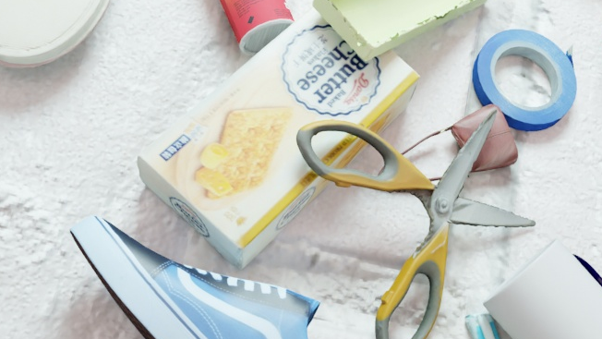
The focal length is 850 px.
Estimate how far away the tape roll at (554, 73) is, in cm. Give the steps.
Endpoints: (471, 80), (576, 80)
Real size ≈ 9.3 cm
Size in pixels = 576 − 471 = 105 px
Depth = focal length × real size ÷ size in pixels = 850 × 9.3 ÷ 105 = 75.3 cm
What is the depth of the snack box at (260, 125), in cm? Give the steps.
Endpoints: (203, 237), (392, 52)
Real size ≈ 20.7 cm
Size in pixels = √((392 − 203)² + (237 − 52)²) = 264 px
Depth = focal length × real size ÷ size in pixels = 850 × 20.7 ÷ 264 = 66.6 cm
